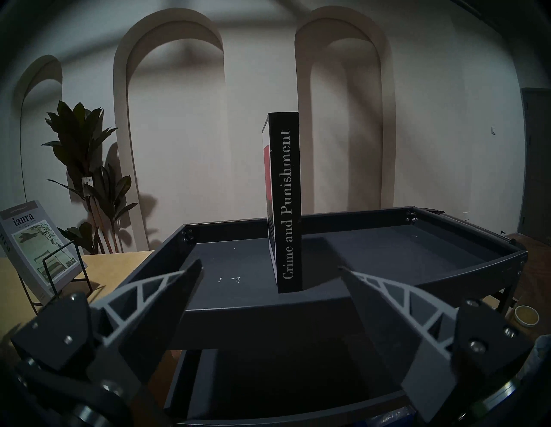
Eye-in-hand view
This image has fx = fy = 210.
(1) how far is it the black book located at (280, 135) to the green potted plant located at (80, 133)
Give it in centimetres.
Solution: 148.7
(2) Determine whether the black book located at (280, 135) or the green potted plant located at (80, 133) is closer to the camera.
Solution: black book
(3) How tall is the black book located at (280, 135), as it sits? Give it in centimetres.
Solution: 26.2
